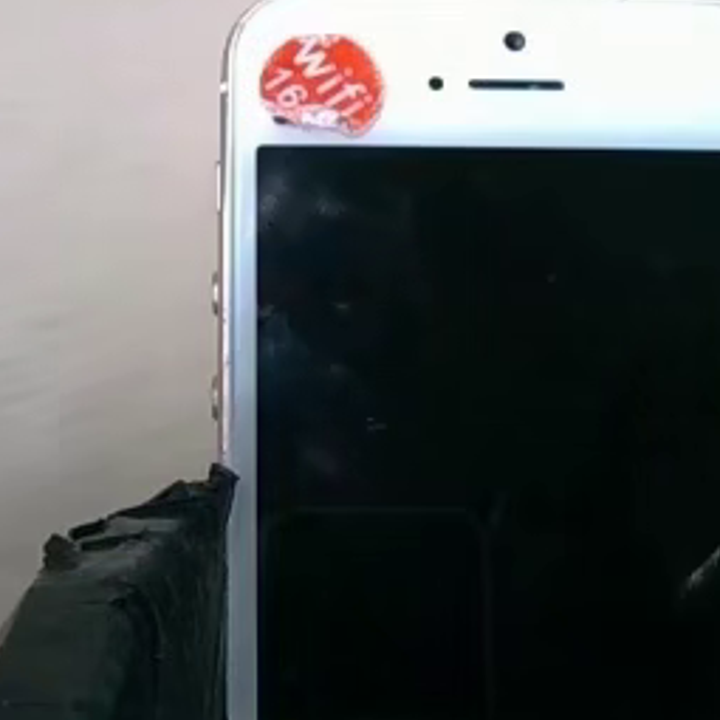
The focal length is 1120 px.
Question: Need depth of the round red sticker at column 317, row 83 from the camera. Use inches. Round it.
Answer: Roughly 4in.

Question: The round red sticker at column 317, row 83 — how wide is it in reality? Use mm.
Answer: Looks like 12mm.

